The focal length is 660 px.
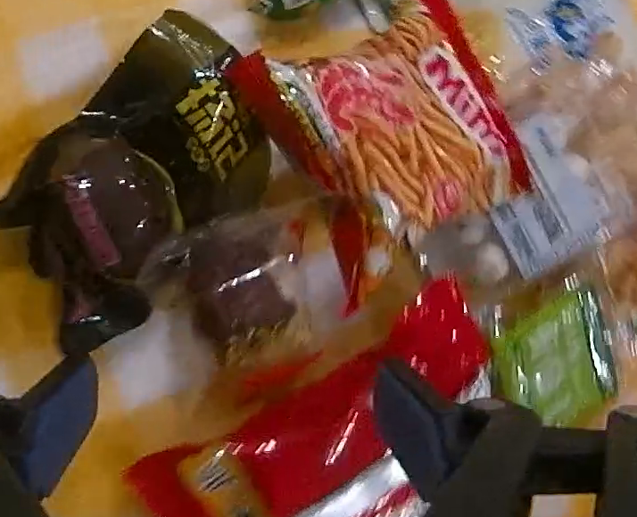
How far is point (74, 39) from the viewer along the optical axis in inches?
8.22

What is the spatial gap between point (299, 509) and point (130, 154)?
11.3 cm

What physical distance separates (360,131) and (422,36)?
52 mm

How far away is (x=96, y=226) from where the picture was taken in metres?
0.18

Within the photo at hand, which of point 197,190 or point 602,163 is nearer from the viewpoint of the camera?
point 197,190

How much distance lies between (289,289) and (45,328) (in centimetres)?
7.6

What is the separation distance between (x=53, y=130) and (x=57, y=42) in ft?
0.11

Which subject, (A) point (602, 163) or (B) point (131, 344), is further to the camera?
(A) point (602, 163)

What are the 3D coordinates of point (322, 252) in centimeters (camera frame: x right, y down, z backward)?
(0.1, -0.2, -20.7)

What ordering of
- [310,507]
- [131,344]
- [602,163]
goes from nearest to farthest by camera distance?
[310,507], [131,344], [602,163]

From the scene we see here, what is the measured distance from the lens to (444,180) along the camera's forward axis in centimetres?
20.7

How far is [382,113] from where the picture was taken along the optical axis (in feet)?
0.64

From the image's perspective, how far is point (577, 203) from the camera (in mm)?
245

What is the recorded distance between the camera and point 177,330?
8.17 inches

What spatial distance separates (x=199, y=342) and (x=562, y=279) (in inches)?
5.22

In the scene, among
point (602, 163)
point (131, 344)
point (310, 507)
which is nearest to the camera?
point (310, 507)

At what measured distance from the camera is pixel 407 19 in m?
0.22

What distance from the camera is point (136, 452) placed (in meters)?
0.19

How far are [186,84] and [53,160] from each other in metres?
0.05

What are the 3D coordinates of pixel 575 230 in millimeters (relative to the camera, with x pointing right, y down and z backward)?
(99, -9, -243)

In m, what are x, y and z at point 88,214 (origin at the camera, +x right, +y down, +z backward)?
(-0.064, -0.012, -0.178)

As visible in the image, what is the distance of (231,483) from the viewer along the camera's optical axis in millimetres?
178

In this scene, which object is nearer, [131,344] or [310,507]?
[310,507]
